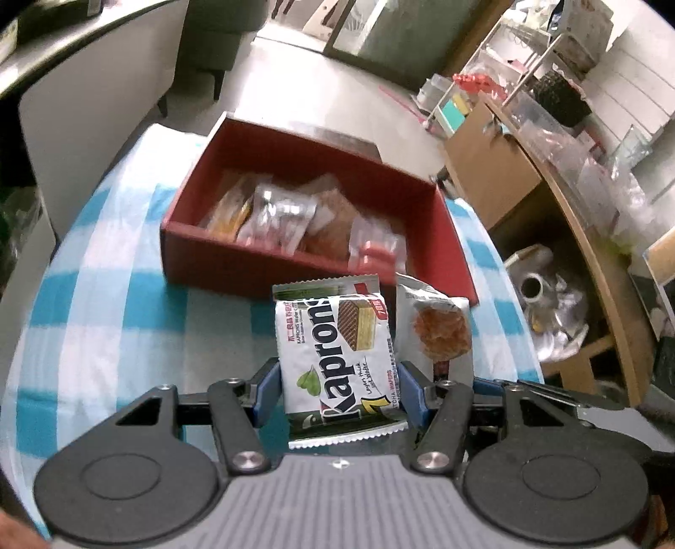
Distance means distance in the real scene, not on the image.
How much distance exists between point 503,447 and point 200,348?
223 millimetres

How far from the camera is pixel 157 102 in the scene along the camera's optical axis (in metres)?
0.645

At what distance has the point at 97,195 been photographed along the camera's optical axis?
10.07 inches

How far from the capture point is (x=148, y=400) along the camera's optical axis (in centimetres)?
7.9

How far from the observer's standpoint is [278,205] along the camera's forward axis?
298 millimetres

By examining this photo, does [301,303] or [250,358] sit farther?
[250,358]

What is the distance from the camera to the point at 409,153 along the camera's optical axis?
3.670ft

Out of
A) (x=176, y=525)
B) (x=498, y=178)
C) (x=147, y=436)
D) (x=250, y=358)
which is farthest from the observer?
(x=498, y=178)

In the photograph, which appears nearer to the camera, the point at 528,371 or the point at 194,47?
the point at 528,371

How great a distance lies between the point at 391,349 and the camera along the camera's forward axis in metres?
0.145

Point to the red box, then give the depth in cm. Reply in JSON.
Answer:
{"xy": [236, 262], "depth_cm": 22.0}

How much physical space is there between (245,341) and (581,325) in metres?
0.784

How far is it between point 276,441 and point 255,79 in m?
1.284

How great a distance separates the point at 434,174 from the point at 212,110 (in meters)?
0.829

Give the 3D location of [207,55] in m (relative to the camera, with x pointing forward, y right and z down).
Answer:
(0.661, -0.385, -0.701)

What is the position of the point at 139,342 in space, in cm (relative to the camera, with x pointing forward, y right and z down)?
(20.7, -15.5, 3.6)

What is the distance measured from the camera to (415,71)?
155.0 centimetres

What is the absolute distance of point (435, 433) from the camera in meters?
0.070
